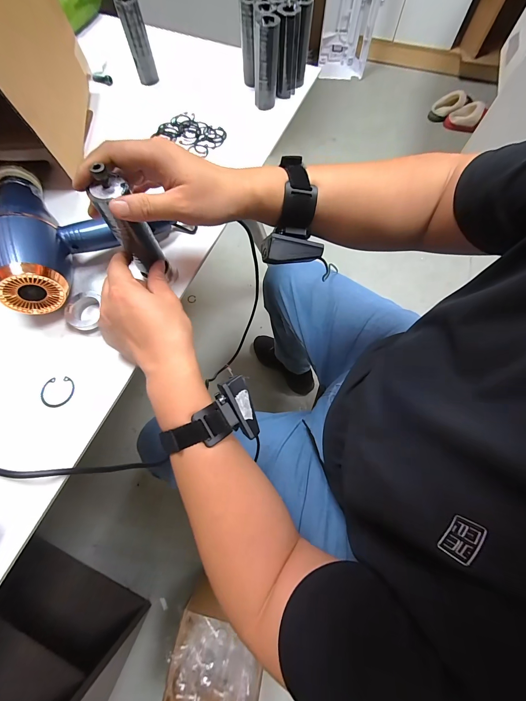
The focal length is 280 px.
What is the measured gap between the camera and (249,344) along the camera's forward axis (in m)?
1.112

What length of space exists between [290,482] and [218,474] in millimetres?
207

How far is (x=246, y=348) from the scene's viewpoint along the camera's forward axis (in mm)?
1106

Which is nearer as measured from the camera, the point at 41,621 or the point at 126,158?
the point at 126,158

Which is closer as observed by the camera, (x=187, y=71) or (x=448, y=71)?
(x=187, y=71)

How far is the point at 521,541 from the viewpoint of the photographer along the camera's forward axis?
136 millimetres

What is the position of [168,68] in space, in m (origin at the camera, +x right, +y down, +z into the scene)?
(-0.223, -0.667, 0.654)

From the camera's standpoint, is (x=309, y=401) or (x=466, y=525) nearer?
(x=466, y=525)

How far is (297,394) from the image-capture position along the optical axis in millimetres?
1043

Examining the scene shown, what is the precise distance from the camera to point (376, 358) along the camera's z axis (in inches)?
15.28

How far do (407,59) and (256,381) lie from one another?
7.395 feet

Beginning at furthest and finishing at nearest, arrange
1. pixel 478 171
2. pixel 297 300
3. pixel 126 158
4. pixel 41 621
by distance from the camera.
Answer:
pixel 41 621 → pixel 297 300 → pixel 478 171 → pixel 126 158

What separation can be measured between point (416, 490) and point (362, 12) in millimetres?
2518

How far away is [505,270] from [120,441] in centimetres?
104.0

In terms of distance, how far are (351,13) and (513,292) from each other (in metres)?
2.354

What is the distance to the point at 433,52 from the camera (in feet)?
5.432

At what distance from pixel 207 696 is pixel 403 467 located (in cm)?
80.3

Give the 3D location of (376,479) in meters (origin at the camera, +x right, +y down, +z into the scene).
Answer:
(0.104, 0.119, 0.255)

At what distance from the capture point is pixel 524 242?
0.231 m

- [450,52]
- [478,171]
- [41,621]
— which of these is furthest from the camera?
[450,52]

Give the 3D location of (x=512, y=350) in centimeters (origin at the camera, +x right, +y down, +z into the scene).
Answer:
(18.6, 0.0, 20.5)

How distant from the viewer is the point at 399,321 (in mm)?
517

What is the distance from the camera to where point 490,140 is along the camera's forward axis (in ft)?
3.519
